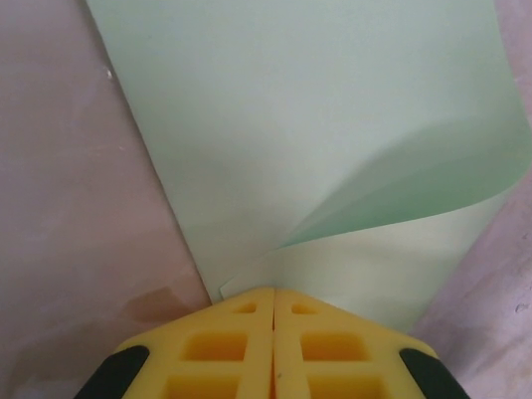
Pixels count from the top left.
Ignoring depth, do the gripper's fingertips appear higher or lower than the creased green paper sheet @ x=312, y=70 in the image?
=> lower
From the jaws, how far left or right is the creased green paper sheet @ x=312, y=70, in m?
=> right: 0.008
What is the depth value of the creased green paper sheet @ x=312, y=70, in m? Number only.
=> 0.084
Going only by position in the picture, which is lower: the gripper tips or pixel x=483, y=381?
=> pixel x=483, y=381
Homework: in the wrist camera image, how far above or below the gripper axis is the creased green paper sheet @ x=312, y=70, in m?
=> up: 0.053
